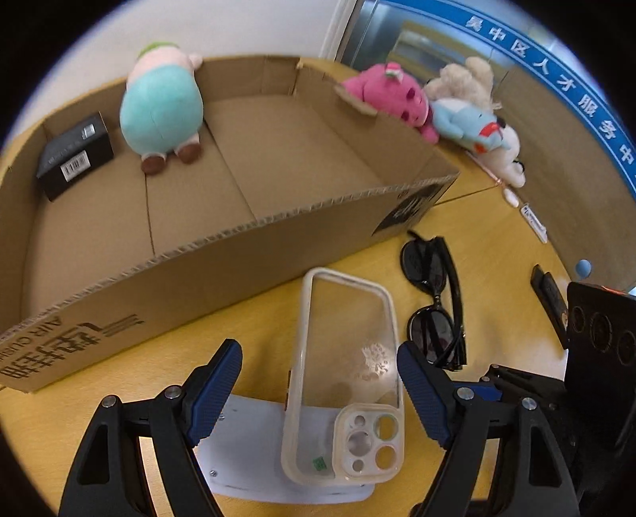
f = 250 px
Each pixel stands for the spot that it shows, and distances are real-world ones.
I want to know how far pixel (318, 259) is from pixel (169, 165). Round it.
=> 8 in.
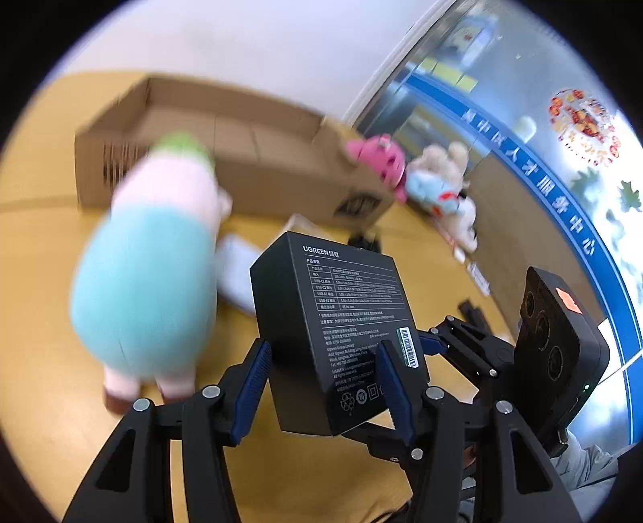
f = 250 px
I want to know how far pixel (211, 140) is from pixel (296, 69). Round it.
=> 28 in.
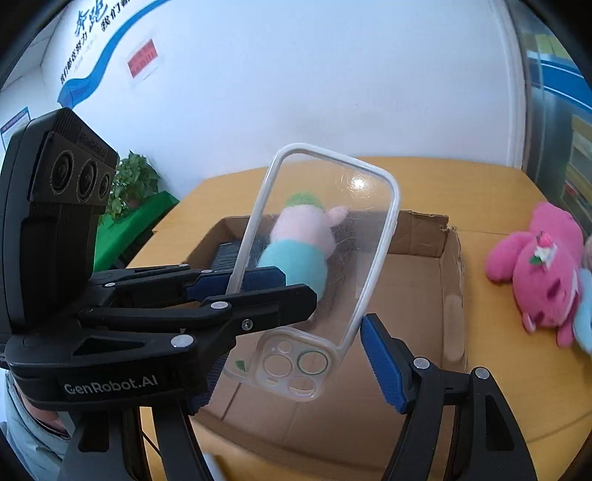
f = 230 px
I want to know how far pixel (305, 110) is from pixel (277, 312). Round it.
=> 30 in.
